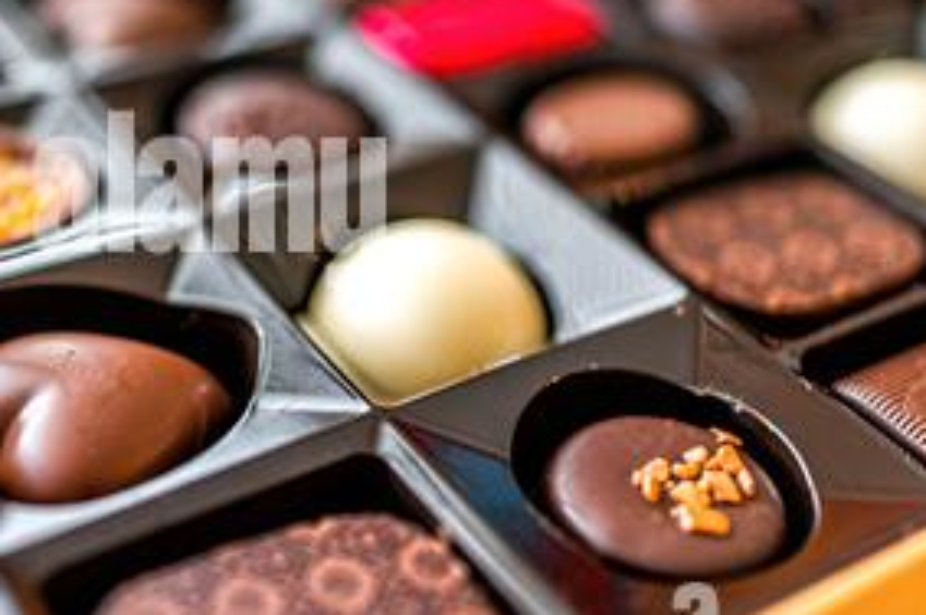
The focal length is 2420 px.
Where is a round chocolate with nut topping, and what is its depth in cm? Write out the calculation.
Position in the image: (662, 515)
Endpoints: (551, 466), (783, 538)
Size in the image = sqrt((783 - 551)^2 + (538 - 466)^2) = 243 px
True size: about 2.3 cm
Depth = focal length * true size / size in the image = 2420 * 2.3 / 243 = 22.9 cm
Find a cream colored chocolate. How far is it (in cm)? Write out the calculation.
Position in the image: (423, 309)
Endpoints: (302, 318), (541, 299)
Size in the image = sqrt((541 - 302)^2 + (318 - 299)^2) = 240 px
True size: about 2.6 cm
Depth = focal length * true size / size in the image = 2420 * 2.6 / 240 = 26.2 cm
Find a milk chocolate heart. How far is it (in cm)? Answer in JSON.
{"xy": [86, 413], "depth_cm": 23.8}
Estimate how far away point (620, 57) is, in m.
0.311
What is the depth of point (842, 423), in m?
0.238
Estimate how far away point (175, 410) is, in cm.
24.0
